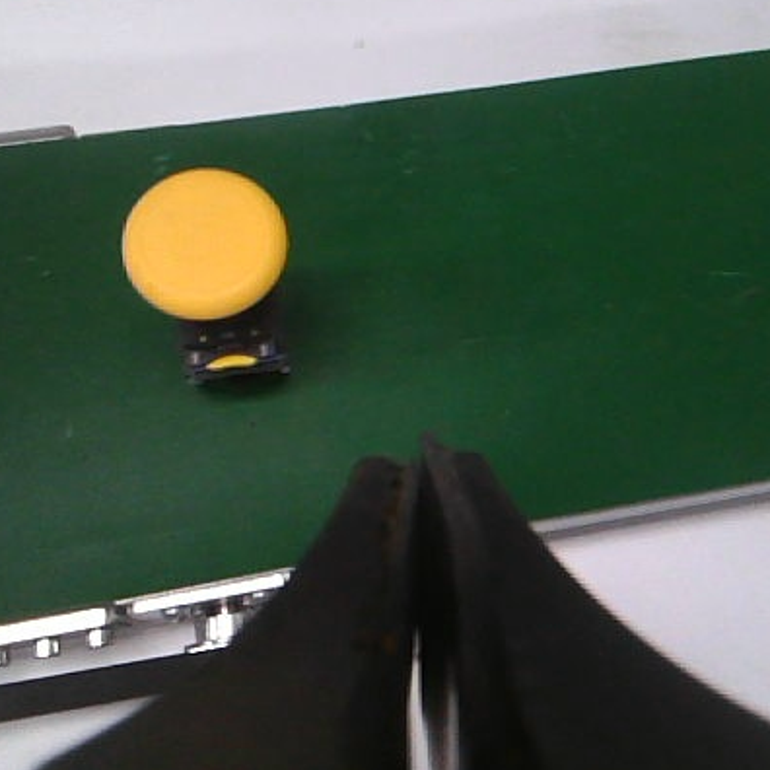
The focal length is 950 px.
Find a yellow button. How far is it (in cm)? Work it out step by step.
Position in the image: (207, 232)
Endpoints: (123, 245), (286, 245)
Apparent span = 286 − 123 = 163 px
Actual span ≈ 3.9 cm
Depth = focal length × actual span ÷ apparent span = 950 × 3.9 ÷ 163 = 22.7 cm
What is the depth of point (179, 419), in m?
0.28
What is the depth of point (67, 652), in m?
0.28
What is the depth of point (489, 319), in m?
0.30
